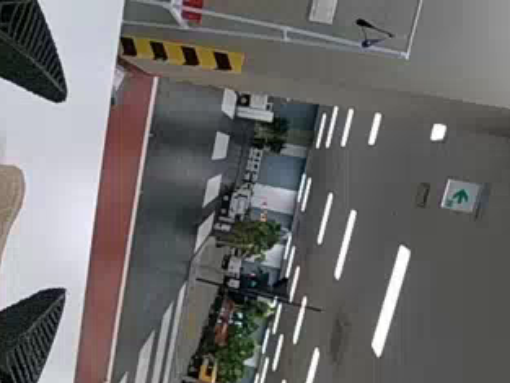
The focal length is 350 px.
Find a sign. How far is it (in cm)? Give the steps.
Pixel: (461, 193)
Edge pixels: (443, 193), (478, 199)
Apparent span = √((478 − 443)² + (199 − 193)²) = 36 px
Physical span ≈ 25.4 cm
Depth = focal length × physical span ÷ apparent span = 350 × 25.4 ÷ 36 = 246.9 cm
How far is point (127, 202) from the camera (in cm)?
307.9
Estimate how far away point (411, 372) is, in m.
3.148
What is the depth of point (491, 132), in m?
2.352
